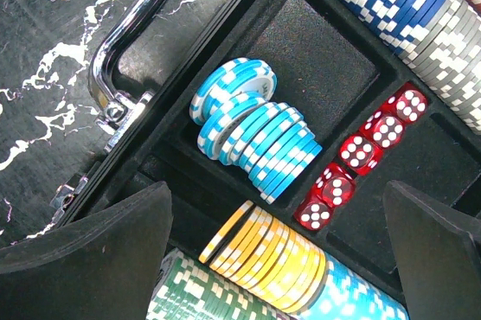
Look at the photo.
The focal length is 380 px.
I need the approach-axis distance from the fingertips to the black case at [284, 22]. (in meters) 0.087 m.
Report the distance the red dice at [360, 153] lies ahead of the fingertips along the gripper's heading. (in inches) 1.5 in.
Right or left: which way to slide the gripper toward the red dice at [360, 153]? Right.
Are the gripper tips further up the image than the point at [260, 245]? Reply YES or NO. YES.
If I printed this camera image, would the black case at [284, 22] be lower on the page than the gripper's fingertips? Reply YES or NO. NO.
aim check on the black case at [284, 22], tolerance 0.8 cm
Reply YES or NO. NO.
